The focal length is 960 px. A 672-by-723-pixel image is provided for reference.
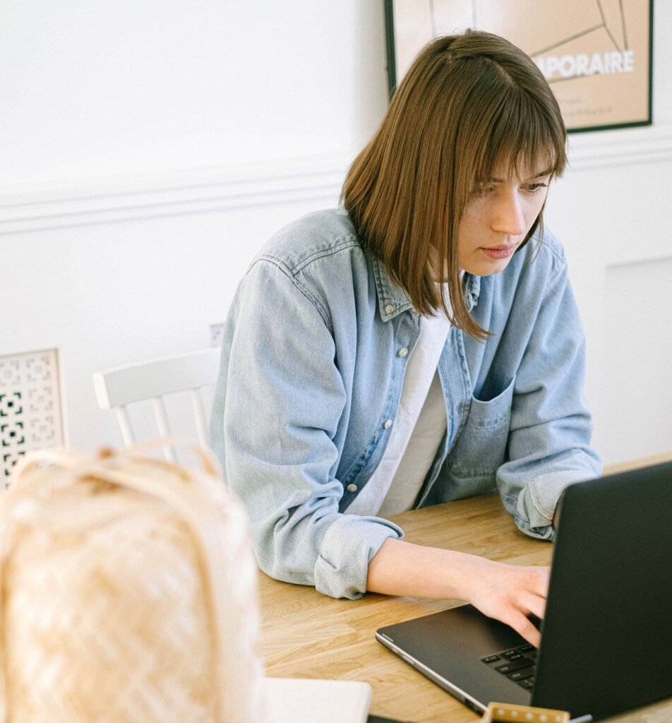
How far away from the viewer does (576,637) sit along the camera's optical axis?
71 cm

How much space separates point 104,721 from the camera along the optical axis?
48 cm

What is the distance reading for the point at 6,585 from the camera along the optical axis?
1.62 feet

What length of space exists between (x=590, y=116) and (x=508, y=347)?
1253 mm

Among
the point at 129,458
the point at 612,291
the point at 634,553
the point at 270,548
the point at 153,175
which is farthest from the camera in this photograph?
the point at 612,291

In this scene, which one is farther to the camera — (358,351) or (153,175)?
(153,175)

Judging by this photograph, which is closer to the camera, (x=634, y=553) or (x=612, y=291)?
(x=634, y=553)

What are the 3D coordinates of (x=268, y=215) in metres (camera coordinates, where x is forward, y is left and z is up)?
(2.09, 0.15, 0.32)

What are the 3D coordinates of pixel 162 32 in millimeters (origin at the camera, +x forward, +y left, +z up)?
(1922, 349, 659)

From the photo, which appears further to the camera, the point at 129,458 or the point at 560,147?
the point at 560,147

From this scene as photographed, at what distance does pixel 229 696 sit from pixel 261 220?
1651 millimetres

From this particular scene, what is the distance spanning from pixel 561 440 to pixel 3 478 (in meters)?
1.19

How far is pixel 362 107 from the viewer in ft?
7.13

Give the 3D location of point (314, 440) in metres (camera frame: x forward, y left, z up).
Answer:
(1.12, 0.03, -0.09)

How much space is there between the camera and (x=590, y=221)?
2494 mm

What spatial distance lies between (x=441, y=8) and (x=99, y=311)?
40.6 inches

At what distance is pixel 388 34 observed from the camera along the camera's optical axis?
213 centimetres

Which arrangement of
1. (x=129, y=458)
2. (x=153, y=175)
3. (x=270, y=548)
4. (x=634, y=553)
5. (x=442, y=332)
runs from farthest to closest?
(x=153, y=175)
(x=442, y=332)
(x=270, y=548)
(x=634, y=553)
(x=129, y=458)

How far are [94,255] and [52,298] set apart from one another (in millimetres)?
119

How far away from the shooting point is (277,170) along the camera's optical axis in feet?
6.73

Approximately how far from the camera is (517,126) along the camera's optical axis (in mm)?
1108

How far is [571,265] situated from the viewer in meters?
2.49

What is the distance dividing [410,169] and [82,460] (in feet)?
2.42
